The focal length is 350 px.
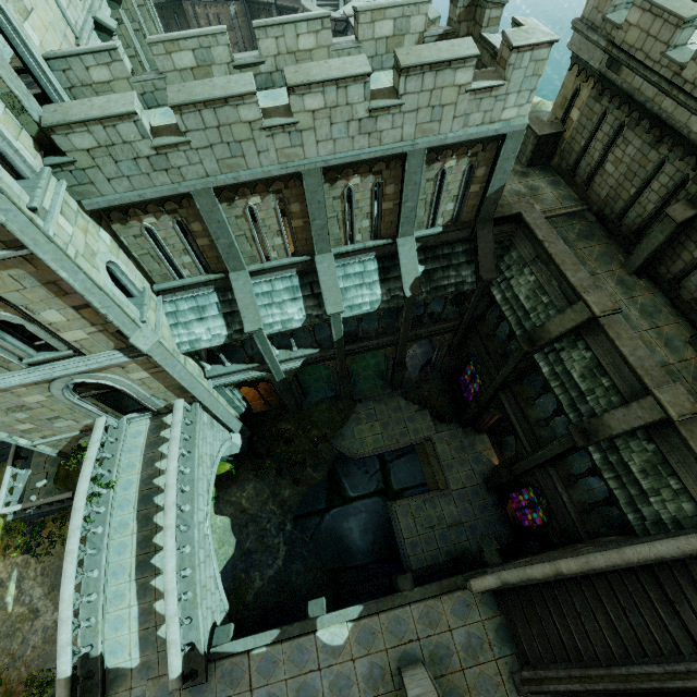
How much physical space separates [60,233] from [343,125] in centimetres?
764

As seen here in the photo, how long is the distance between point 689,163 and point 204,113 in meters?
14.1

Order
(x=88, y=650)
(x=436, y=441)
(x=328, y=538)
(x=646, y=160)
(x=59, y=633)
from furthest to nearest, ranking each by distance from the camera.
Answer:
(x=436, y=441) → (x=328, y=538) → (x=646, y=160) → (x=88, y=650) → (x=59, y=633)

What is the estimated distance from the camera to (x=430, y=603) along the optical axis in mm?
11578

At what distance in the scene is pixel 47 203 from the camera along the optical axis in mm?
8289

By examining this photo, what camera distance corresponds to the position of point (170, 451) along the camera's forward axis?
41.6 feet

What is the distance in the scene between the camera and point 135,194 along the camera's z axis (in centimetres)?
957

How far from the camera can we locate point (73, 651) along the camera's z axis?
33.8 feet

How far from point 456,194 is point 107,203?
1098 cm

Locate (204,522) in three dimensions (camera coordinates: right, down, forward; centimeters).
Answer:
(-553, 666, 1336)

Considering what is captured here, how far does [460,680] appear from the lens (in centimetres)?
1058

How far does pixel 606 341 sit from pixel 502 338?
19.9 ft

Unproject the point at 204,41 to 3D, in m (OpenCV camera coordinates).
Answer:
(-4.08, -8.67, 9.86)

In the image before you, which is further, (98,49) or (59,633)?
(59,633)

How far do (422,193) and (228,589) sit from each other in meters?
19.7

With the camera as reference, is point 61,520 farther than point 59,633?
Yes

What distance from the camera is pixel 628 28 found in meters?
11.3

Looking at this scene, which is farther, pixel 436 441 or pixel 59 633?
pixel 436 441

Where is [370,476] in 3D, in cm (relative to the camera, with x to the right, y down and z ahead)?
(127, 729, 1986)

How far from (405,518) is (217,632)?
10.1m

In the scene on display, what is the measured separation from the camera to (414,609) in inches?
454

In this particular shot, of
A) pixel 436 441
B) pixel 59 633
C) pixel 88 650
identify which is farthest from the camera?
pixel 436 441

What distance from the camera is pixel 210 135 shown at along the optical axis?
8.80 metres
